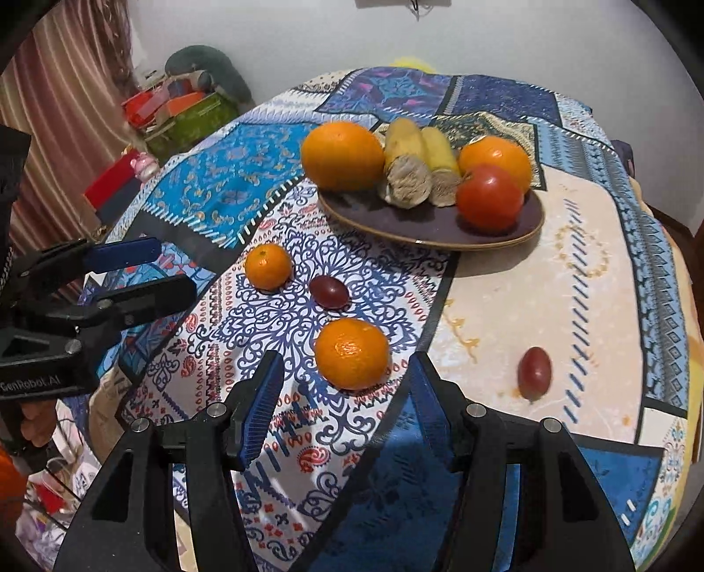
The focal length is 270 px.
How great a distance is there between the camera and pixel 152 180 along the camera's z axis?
0.313m

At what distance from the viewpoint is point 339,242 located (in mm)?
202

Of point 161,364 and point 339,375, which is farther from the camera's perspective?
point 161,364

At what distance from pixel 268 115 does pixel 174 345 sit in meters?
0.434

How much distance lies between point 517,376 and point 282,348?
0.449ft

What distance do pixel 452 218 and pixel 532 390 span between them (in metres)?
0.134

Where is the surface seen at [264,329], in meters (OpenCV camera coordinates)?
(-0.051, 0.024, 0.168)

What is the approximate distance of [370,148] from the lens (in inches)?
6.69

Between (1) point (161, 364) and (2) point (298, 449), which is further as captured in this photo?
(1) point (161, 364)

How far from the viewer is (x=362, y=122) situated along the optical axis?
1.114 feet

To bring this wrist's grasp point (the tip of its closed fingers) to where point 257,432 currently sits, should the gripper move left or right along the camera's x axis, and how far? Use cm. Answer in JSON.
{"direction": "left", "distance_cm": 2.9}

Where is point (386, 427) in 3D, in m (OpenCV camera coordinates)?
(0.021, 0.066, 0.119)

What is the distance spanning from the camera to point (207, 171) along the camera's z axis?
0.957 ft

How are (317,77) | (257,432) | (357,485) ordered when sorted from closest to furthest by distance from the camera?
(257,432) → (357,485) → (317,77)

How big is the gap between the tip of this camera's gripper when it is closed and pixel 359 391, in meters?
0.017

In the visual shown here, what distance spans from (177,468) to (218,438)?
0.330ft

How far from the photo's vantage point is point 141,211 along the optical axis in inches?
11.33

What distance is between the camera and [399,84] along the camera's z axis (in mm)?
399

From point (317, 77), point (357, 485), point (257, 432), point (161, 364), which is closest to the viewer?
point (257, 432)

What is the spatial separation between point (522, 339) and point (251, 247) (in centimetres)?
21.5

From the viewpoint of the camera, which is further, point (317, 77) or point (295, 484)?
point (317, 77)

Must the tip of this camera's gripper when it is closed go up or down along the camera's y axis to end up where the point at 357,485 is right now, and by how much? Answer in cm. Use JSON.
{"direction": "down", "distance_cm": 5.4}

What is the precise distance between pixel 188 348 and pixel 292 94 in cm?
48.7

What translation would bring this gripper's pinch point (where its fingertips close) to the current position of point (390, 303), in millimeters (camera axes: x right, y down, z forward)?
(28, -29, 36)

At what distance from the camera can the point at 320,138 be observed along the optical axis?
0.554 ft

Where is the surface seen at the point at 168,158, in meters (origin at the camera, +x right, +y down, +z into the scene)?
(-0.992, -0.752, 1.170)

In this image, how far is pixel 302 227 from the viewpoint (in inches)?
8.45
